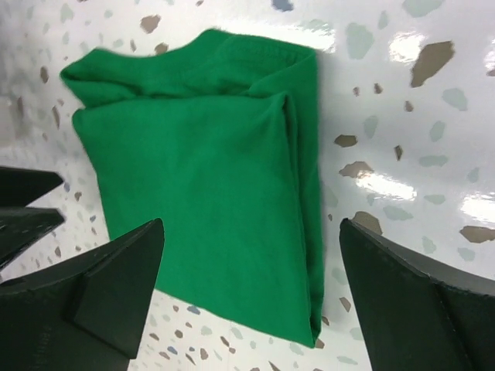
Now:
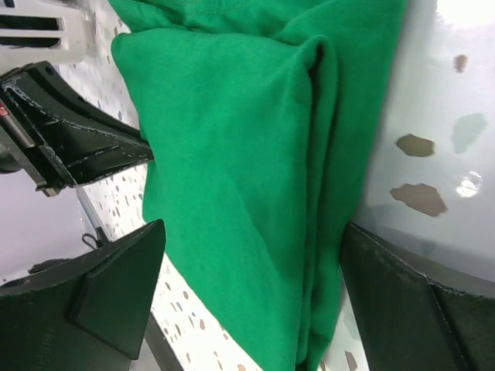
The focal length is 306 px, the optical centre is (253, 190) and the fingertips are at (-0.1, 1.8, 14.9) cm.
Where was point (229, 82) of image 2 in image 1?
[213, 129]
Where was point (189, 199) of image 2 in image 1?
[181, 229]
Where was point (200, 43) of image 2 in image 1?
[177, 106]
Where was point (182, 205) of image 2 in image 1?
[173, 237]
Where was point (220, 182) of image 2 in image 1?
[212, 206]
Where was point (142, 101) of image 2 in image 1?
[111, 163]
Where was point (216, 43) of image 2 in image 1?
[194, 104]
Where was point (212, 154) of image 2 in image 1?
[200, 185]
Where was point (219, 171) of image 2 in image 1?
[210, 198]
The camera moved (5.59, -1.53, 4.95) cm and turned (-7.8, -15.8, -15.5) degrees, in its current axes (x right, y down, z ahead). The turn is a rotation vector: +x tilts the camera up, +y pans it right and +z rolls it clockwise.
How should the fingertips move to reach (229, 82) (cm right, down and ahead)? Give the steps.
Same point in image 1: (213, 129)
Lens distortion: small
Corrected for the turn = (213, 129) rotated by (7.8, 15.8, 15.5) degrees = (322, 86)
Shift in x = 322 − 229 = 93 px
Pixels from centre = 322 − 253 = 69 px
Depth = (focal length × move right − pixels from centre × move ahead) ÷ shift = (306 × 5.59 − 69 × 4.95) ÷ 93 = (1710.54 − 341.55) ÷ 93 = 1368.99 ÷ 93 = 14.7 cm
Right of the camera = (x − centre x) × depth ÷ focal length = (229 − 253) × 14.7 ÷ 306 = -1.2 cm
Down from the camera = (y − centre y) × depth ÷ focal length = (82 − 190) × 14.7 ÷ 306 = -5.2 cm
From the fingertips = (right, down, depth) − fingertips = (-1.2, -5.2, 14.7) − (-0.1, 1.8, 14.9) = (-1.1, -7.0, -0.2) cm
If I closed now, would that point be between the fingertips? no
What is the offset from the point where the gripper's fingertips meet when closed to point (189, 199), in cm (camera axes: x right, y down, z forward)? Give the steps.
Same point in image 1: (181, 229)
Lens distortion: small
Corrected for the turn = (181, 229) rotated by (7.8, 15.8, 15.5) degrees = (264, 178)
Shift in x = 264 − 189 = 75 px
Pixels from centre = 264 − 253 = 11 px
Depth = (focal length × move right − pixels from centre × move ahead) ÷ shift = (306 × 5.59 − 11 × 4.95) ÷ 75 = (1710.54 − 54.45) ÷ 75 = 1656.09 ÷ 75 = 22.1 cm
Right of the camera = (x − centre x) × depth ÷ focal length = (189 − 253) × 22.1 ÷ 306 = -4.6 cm
Down from the camera = (y − centre y) × depth ÷ focal length = (199 − 190) × 22.1 ÷ 306 = 0.7 cm
From the fingertips = (right, down, depth) − fingertips = (-4.6, 0.7, 22.1) − (-0.1, 1.8, 14.9) = (-4.5, -1.1, 7.2) cm
If I closed now, would that point be between the fingertips? no
